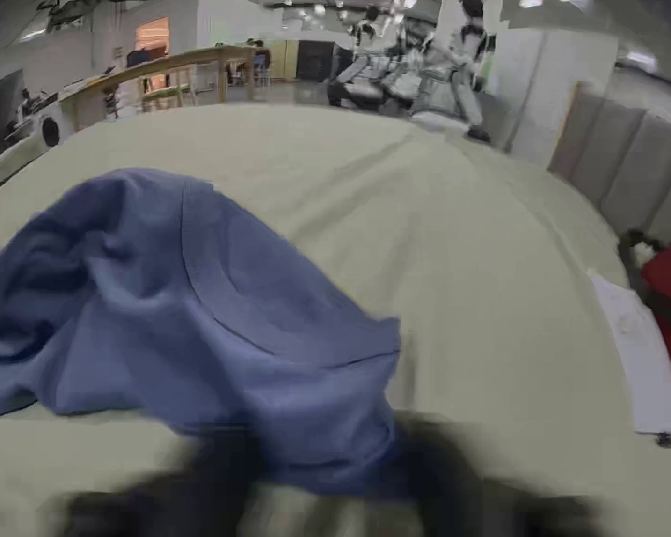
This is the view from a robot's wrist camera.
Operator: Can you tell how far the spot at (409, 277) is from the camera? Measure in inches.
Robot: ~7.2 inches
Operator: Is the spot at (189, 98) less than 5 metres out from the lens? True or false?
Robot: true
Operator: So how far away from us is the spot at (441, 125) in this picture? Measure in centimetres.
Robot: ~182.9 centimetres
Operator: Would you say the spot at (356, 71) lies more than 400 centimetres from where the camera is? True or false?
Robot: false
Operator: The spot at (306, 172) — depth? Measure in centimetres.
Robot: ~30.1 centimetres
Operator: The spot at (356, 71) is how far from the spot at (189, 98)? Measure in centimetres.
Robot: ~203.2 centimetres
